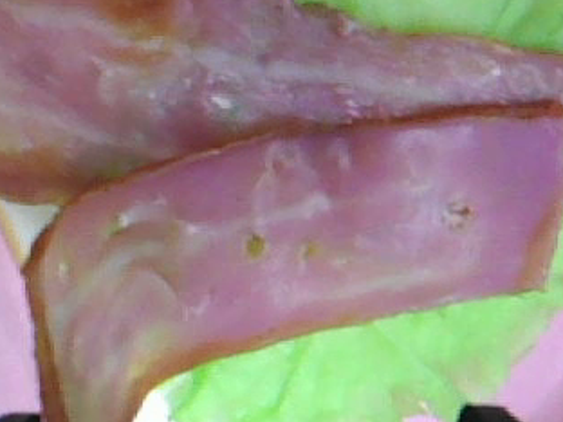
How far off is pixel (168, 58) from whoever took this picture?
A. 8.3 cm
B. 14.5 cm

B.

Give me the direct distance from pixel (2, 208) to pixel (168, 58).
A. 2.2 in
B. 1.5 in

B.

